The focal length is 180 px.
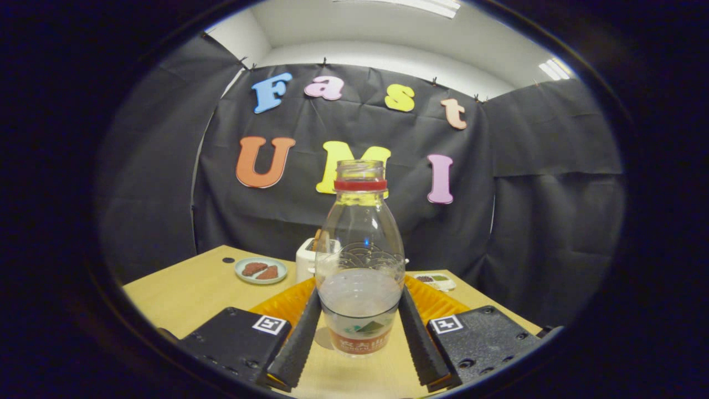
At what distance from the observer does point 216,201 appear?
741 millimetres

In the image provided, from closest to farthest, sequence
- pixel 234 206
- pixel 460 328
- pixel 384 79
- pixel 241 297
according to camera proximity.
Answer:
pixel 460 328 → pixel 241 297 → pixel 234 206 → pixel 384 79

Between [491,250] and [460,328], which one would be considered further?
[491,250]

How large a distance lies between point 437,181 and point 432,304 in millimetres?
911

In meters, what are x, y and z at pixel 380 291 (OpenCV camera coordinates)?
(0.013, 0.059, 0.097)

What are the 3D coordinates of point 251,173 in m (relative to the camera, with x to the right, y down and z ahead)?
(-0.539, -0.186, 0.781)

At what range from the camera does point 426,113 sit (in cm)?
92.9

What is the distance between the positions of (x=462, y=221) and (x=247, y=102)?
1545 mm

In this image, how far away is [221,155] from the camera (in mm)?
744

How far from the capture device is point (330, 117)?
33.28 inches

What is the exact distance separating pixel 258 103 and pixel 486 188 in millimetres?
1526

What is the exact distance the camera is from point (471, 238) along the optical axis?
921 mm

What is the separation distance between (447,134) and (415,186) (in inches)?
18.45

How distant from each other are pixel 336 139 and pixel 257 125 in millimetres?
477

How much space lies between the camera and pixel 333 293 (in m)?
0.098

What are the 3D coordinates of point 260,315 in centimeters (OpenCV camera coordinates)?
(-5.1, 6.5, 6.6)

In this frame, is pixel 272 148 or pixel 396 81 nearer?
pixel 272 148

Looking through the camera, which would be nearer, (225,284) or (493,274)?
(225,284)

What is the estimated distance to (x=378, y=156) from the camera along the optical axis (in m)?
0.872

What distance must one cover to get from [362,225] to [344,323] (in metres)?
0.080

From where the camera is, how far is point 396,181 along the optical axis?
2.856 ft

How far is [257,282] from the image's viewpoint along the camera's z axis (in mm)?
458

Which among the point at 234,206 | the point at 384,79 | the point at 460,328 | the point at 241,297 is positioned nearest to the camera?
the point at 460,328
